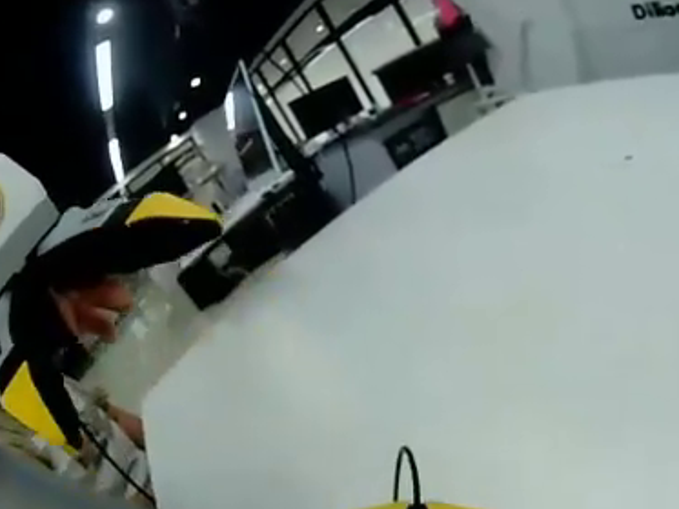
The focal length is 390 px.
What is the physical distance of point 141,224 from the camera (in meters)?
0.159

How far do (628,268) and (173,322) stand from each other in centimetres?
416.7

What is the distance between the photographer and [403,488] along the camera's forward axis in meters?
0.173

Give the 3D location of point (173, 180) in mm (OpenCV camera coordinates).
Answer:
(-1628, -748, 3471)

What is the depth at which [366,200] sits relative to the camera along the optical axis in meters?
0.712

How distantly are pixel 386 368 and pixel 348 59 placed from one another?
418.0 cm

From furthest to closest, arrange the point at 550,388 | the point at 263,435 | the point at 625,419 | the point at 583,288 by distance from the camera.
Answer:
1. the point at 263,435
2. the point at 583,288
3. the point at 550,388
4. the point at 625,419

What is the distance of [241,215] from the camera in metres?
0.681

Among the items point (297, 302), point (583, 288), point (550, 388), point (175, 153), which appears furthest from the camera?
point (175, 153)

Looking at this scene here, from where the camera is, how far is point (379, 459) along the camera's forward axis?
199 millimetres

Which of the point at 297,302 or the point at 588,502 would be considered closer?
the point at 588,502

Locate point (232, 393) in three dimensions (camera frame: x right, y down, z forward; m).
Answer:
(-0.116, 0.138, 0.369)

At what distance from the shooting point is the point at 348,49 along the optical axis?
3.729m

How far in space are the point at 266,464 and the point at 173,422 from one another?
20.7 centimetres

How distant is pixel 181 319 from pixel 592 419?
4085 millimetres

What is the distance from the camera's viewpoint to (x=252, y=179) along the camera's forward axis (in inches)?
35.03

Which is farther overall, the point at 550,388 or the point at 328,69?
the point at 328,69

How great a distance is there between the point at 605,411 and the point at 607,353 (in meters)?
0.040

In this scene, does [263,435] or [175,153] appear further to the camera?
[175,153]

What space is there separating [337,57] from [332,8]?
23.47 inches

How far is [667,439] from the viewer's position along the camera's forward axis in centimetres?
10.7

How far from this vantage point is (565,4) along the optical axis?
4.872 feet

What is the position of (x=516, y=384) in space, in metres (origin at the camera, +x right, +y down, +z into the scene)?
(0.098, 0.072, 0.190)
